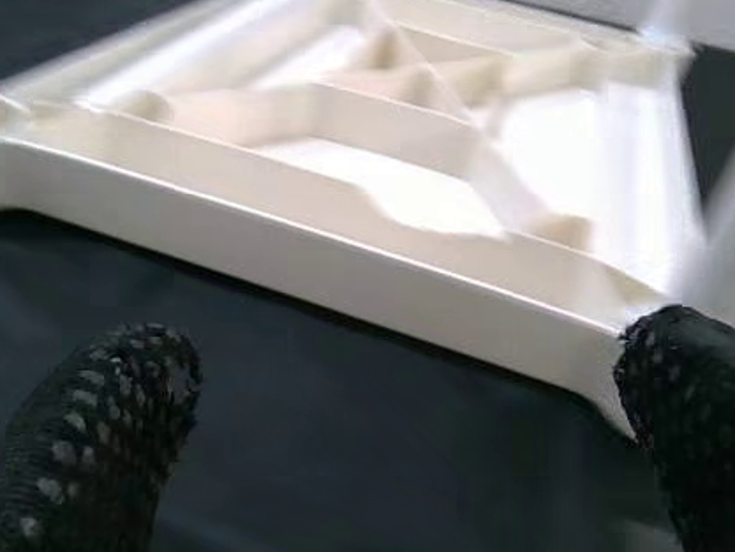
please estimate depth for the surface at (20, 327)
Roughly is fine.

0.24 metres

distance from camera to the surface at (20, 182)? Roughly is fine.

0.27 metres

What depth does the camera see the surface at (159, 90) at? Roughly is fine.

0.35 metres

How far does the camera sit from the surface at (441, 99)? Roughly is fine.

0.39 metres

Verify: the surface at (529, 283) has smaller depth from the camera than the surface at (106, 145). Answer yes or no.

Yes

